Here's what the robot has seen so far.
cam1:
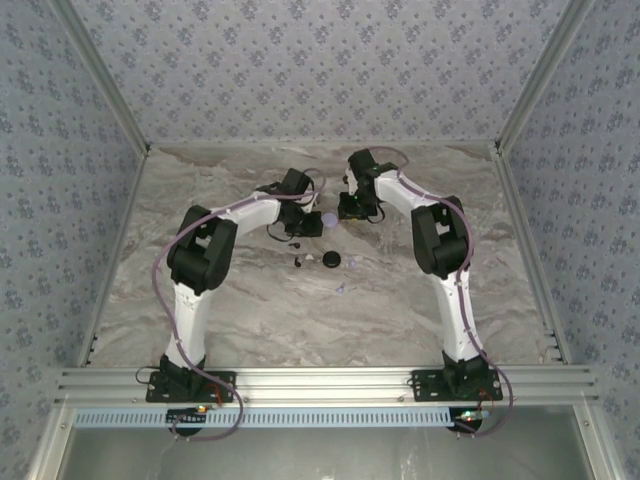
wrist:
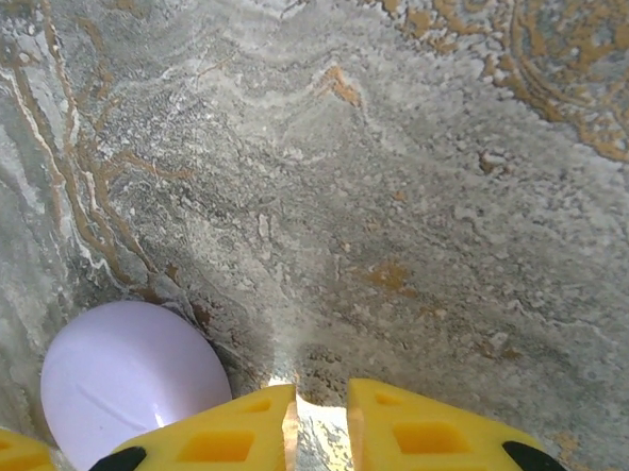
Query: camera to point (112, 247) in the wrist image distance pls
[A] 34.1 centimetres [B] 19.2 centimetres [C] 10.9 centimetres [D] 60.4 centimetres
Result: C
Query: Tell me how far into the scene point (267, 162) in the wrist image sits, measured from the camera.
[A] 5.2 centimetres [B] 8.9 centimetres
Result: B
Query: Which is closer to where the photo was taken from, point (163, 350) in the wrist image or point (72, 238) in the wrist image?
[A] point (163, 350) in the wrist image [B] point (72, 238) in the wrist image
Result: A
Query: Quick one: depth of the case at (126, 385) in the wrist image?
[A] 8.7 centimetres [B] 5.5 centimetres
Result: A
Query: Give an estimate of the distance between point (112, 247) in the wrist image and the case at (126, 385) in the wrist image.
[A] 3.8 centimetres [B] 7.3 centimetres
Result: A
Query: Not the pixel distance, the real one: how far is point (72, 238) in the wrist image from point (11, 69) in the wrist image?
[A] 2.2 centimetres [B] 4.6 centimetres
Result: B
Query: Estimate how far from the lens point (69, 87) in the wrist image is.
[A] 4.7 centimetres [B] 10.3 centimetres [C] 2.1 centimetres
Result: B
